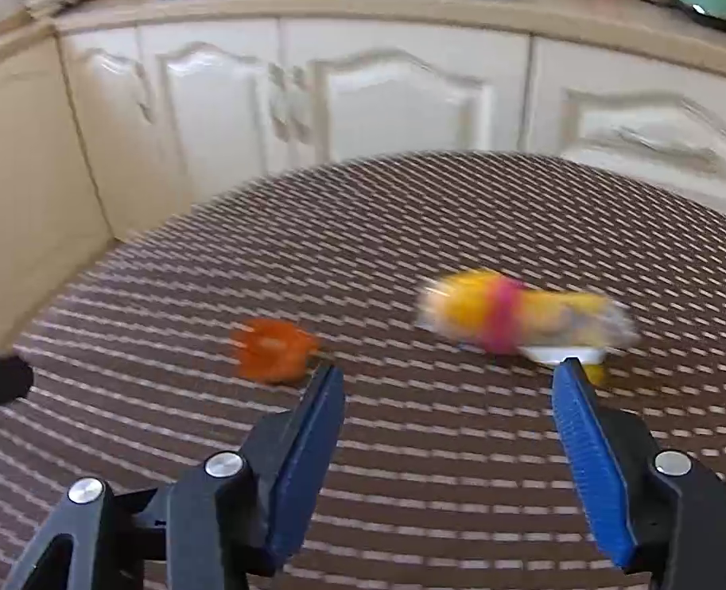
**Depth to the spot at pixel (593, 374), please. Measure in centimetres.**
21.4

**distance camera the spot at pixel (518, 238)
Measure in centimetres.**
29.6

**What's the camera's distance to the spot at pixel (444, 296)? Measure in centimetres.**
21.4

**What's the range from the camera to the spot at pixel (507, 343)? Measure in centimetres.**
21.4

